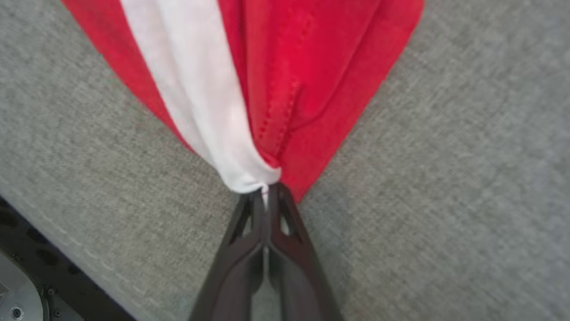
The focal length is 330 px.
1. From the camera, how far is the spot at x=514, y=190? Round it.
That's 0.08 m.
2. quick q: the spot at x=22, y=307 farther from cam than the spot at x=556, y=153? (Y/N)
Y
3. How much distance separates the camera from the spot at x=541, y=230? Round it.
It's roughly 0.08 m from the lens.
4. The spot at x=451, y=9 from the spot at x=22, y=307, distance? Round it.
Looks like 0.30 m.
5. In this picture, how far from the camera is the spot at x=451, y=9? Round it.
About 0.07 m from the camera.
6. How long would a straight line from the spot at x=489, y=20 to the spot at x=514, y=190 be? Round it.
The distance is about 0.04 m.
